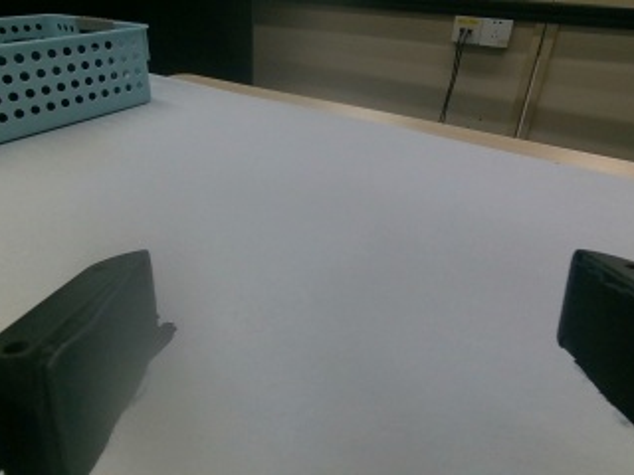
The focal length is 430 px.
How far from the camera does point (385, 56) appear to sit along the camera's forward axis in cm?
150.6

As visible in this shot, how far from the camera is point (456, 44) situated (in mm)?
1387

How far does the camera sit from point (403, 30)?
4.728ft

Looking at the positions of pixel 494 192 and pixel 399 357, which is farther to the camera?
pixel 494 192

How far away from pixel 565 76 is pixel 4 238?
1494 mm

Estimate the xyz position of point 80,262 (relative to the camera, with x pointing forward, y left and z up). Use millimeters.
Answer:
(251, 138, -15)

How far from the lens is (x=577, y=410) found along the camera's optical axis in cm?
17.3

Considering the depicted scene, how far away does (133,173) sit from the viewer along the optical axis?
0.35 m

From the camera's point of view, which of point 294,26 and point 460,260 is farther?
point 294,26

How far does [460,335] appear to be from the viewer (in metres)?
0.21

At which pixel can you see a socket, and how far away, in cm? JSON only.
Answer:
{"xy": [482, 30], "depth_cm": 132.7}

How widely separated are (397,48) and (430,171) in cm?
127.0

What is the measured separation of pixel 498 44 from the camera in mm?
1326

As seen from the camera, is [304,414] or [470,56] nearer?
[304,414]

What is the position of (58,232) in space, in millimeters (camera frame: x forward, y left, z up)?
(277, 167, 3)

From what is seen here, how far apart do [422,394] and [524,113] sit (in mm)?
1455

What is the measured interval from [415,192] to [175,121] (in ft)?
0.91

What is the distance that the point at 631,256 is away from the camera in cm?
26.5
